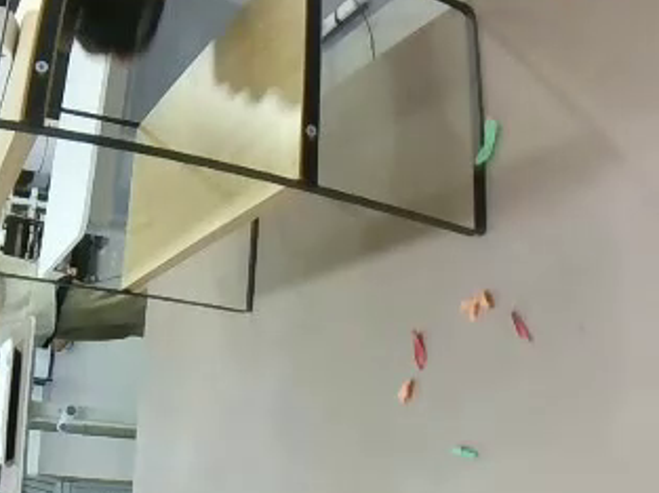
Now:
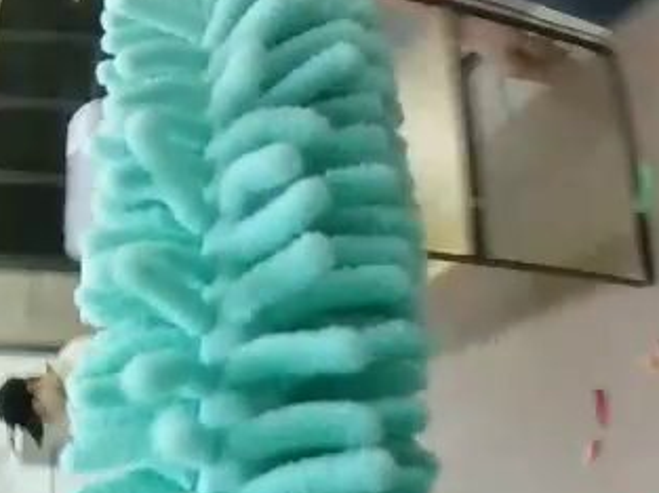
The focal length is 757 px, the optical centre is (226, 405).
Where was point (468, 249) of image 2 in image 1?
[296, 174]
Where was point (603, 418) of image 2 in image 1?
[421, 359]
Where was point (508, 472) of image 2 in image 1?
[323, 408]
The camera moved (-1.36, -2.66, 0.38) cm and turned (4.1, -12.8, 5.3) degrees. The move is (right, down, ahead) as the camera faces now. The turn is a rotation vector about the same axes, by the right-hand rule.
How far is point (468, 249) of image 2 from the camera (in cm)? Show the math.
Match in image 1: (296, 174)
Lens distortion: too large to triangulate
Depth ≈ 46.0 cm
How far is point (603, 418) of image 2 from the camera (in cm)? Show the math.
Match in image 1: (421, 359)
Lens distortion: too large to triangulate
Depth ≈ 54.4 cm
